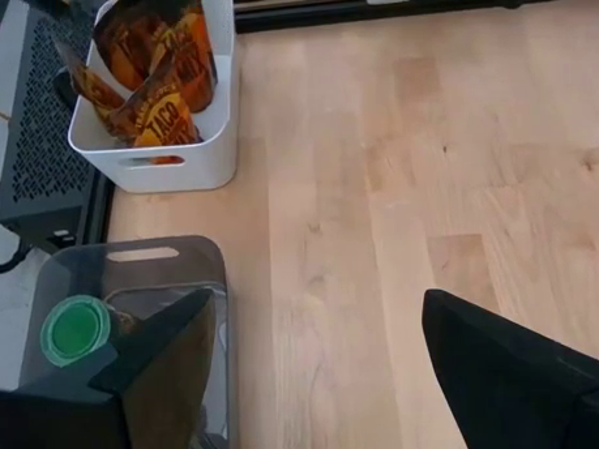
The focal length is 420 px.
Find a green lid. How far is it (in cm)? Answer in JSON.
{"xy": [75, 330], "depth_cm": 25.5}
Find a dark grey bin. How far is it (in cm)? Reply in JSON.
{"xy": [144, 248], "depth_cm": 31.7}
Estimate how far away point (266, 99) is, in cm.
46.0
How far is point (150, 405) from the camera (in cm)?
6.5
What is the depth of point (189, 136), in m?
0.387
